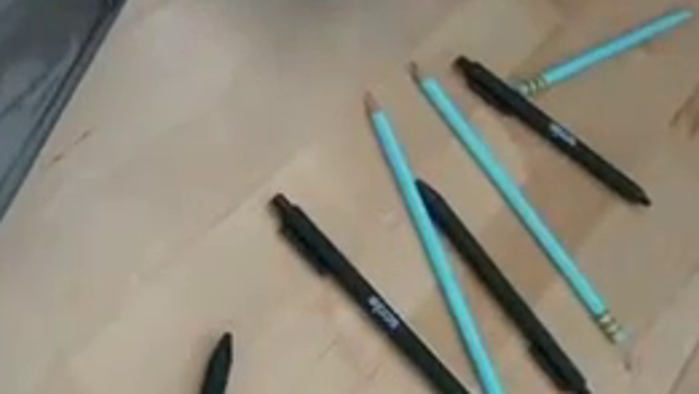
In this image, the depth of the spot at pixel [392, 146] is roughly 44.7cm.
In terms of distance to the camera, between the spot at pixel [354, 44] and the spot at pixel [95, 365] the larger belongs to the spot at pixel [354, 44].
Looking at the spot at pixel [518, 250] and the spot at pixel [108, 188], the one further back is the spot at pixel [518, 250].
